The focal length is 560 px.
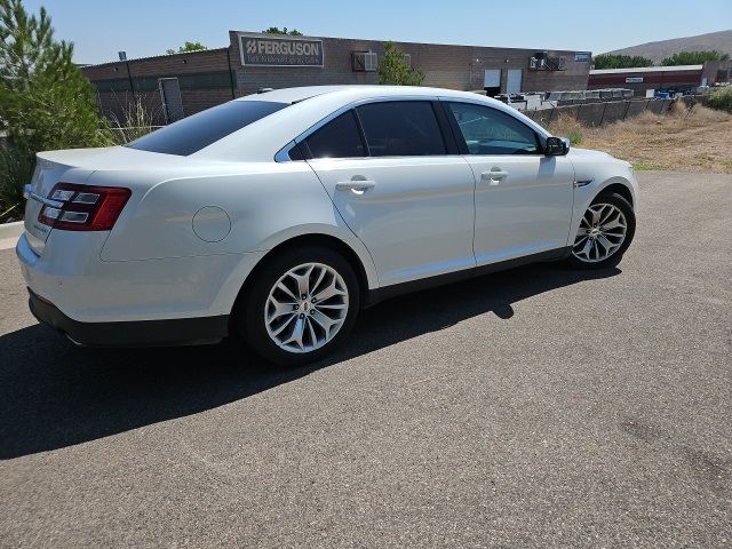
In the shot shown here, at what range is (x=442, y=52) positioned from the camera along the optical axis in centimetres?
4956

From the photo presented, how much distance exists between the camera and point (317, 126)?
11.2 feet

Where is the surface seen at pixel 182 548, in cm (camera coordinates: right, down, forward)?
(-68, 102, 208)

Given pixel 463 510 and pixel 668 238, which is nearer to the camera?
pixel 463 510

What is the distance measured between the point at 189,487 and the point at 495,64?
59.9 metres

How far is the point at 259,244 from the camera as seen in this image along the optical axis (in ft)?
9.97

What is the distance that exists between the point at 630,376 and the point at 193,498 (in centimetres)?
249

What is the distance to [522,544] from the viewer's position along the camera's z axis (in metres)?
2.07

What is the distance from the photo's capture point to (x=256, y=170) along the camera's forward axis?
3.07 metres

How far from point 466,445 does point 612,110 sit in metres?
28.5

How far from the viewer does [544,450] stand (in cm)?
263

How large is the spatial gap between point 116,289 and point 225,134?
1.12m

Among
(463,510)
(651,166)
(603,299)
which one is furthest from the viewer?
(651,166)

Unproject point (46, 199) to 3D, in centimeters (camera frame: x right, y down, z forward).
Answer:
(-169, -40, 296)

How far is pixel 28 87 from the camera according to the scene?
25.4 feet

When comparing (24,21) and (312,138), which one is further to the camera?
(24,21)

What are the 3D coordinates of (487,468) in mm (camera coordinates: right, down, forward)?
(545, 868, 2500)

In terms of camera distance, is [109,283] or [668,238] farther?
[668,238]

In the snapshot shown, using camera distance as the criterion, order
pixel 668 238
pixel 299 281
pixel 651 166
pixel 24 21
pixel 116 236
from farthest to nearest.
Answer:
pixel 651 166
pixel 24 21
pixel 668 238
pixel 299 281
pixel 116 236

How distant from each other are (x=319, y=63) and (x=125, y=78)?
49.4 feet

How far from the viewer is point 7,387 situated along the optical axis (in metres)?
3.24

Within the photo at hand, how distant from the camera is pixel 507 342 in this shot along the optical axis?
148 inches

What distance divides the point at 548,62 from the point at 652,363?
6505cm
